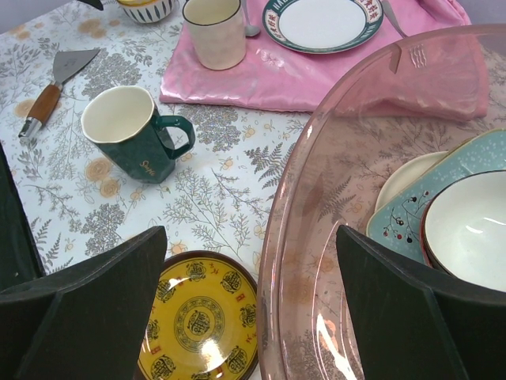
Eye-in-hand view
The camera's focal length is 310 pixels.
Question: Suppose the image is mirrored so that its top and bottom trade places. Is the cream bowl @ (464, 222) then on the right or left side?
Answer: right

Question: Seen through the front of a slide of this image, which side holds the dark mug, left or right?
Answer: left

